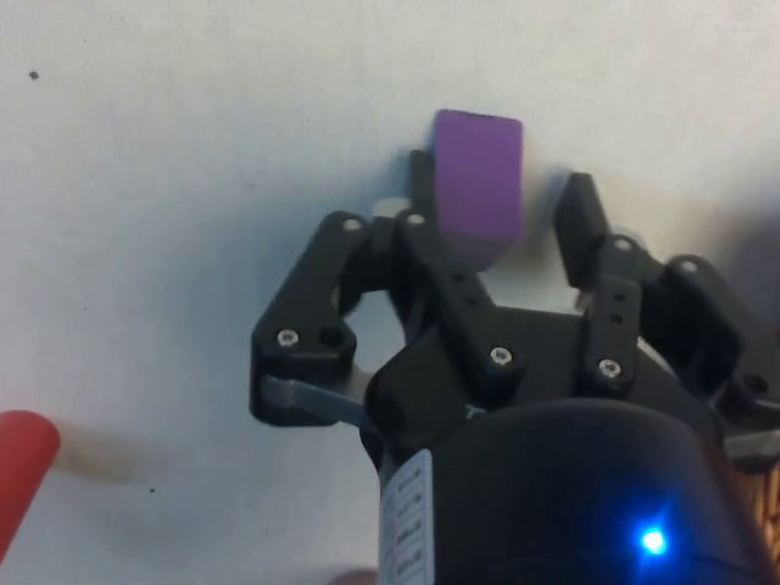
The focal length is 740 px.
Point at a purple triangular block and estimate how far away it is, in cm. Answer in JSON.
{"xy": [478, 171], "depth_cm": 23.3}
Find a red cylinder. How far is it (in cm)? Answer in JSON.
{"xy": [18, 468], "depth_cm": 28.4}
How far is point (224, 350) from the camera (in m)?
0.293
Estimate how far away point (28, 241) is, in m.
0.264
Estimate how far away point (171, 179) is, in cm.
25.3
